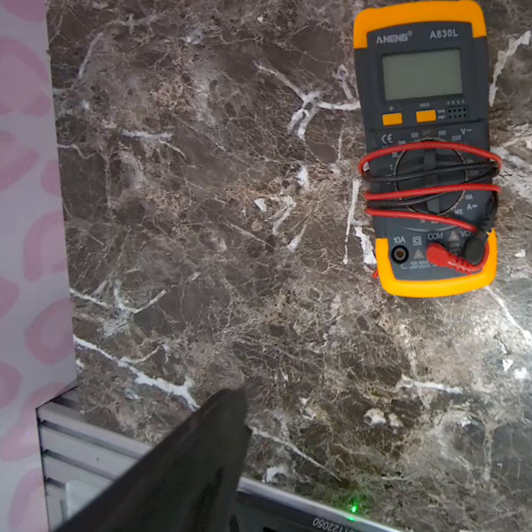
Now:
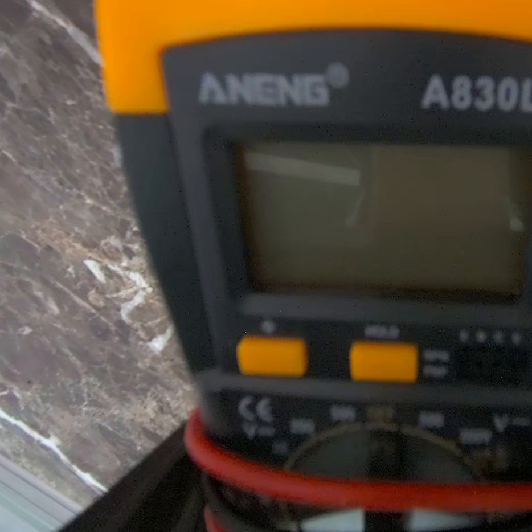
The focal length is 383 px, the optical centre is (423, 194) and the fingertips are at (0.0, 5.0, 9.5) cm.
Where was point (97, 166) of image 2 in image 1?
[276, 137]
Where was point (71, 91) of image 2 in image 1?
[270, 102]
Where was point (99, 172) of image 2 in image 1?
[277, 140]
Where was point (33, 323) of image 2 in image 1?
[202, 267]
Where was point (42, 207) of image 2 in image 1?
[234, 173]
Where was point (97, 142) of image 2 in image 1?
[279, 124]
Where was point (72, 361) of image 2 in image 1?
[225, 288]
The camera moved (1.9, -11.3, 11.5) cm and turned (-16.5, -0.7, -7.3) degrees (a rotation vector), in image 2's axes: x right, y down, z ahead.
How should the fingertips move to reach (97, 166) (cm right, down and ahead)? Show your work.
Same point in image 1: (276, 137)
Lens distortion: small
Corrected for the turn = (276, 137) rotated by (16.5, 0.7, 7.3) degrees = (284, -4)
Disparity in x = 284 - 97 = 187 px
Pixels from centre = 284 - 423 = -139 px
Depth = (focal length · move right - pixels from centre · move ahead) / disparity = (383 · 1.9 - (-139) · 11.5) / 187 = (727.7 - (-1598.5)) / 187 = 2326.2 / 187 = 12.4 cm
Right of the camera = (x - centre x) · depth / focal length = (97 - 423) · 12.4 / 383 = -10.6 cm
Down from the camera = (y - centre y) · depth / focal length = (166 - 194) · 12.4 / 383 = -0.9 cm
From the fingertips = (right, down, depth) - fingertips = (-10.6, -0.9, 12.4) - (0.0, 5.0, 9.5) = (-10.6, -5.9, 2.9) cm
Between the fingers? no
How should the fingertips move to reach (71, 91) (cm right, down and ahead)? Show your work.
Same point in image 1: (270, 102)
Lens distortion: small
Corrected for the turn = (270, 102) rotated by (16.5, 0.7, 7.3) degrees = (278, -48)
Disparity in x = 278 - 71 = 207 px
Pixels from centre = 278 - 423 = -145 px
Depth = (focal length · move right - pixels from centre · move ahead) / disparity = (383 · 1.9 - (-145) · 11.5) / 207 = (727.7 - (-1667.5)) / 207 = 2395.2 / 207 = 11.6 cm
Right of the camera ≈ -10.7 cm
Down from the camera ≈ -2.9 cm
From the fingertips = (right, down, depth) - fingertips = (-10.7, -2.9, 11.6) - (0.0, 5.0, 9.5) = (-10.7, -7.9, 2.1) cm
Between the fingers? no
